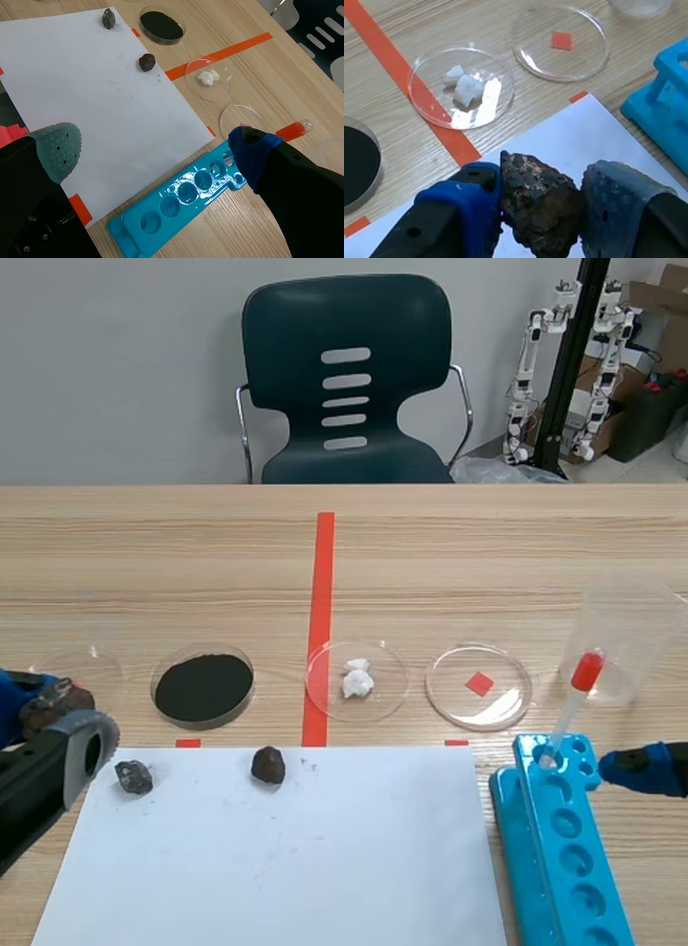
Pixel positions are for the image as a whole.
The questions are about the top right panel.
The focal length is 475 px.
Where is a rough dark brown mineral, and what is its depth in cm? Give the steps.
Pixel: (540, 208)
Opposite edges: (499, 205), (584, 208)
Size in the image = √((584 − 499)² + (208 − 205)²) = 85 px
Actual size ≈ 2.5 cm
Depth = focal length × actual size ÷ size in the image = 475 × 2.5 ÷ 85 = 14.0 cm
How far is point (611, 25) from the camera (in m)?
0.460
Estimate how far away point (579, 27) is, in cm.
45.7
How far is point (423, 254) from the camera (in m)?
0.095
